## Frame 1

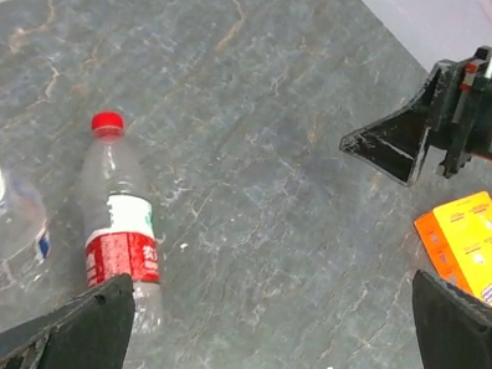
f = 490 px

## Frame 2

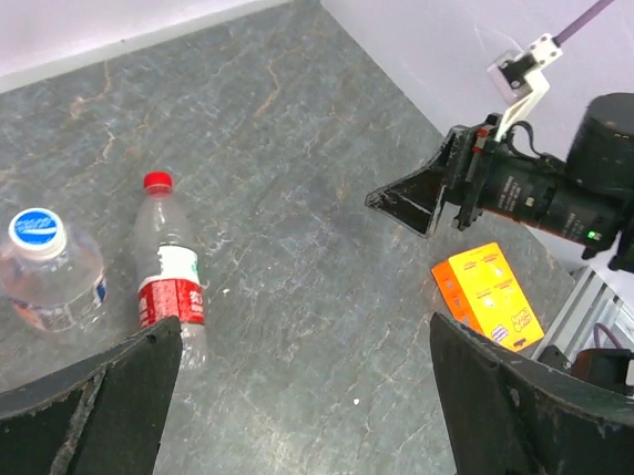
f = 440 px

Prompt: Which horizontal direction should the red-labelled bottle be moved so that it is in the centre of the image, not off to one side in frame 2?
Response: right

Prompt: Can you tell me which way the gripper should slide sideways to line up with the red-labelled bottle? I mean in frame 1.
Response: left

